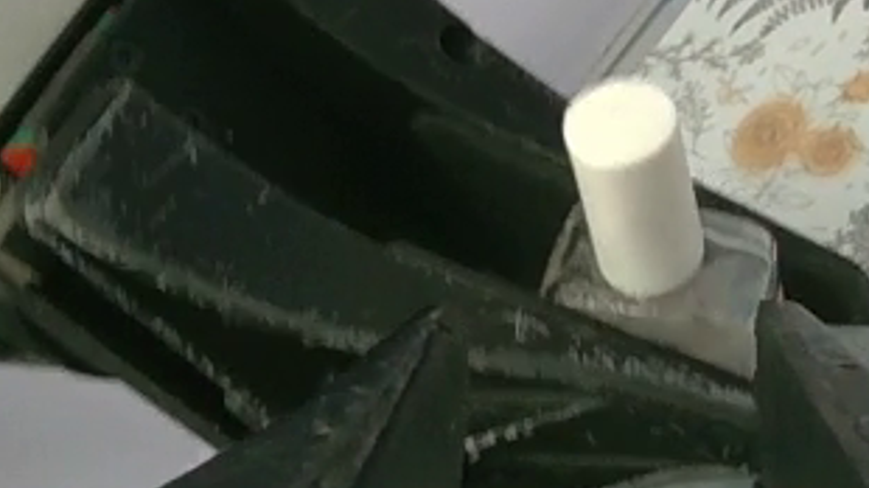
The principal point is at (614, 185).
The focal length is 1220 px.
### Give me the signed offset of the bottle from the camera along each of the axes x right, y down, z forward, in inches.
(0.3, 0.4, 6.8)

